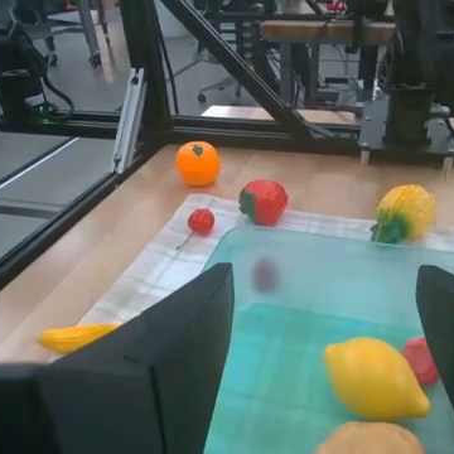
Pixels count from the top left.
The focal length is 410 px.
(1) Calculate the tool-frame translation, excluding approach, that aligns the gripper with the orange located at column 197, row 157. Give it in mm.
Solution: left by 111 mm, down by 36 mm
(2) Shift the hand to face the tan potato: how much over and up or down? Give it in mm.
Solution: right by 25 mm, down by 107 mm
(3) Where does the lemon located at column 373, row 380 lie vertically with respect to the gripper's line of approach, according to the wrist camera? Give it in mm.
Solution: down by 103 mm
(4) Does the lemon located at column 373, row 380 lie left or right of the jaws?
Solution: right
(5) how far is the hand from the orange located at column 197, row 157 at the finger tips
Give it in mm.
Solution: roughly 390 mm
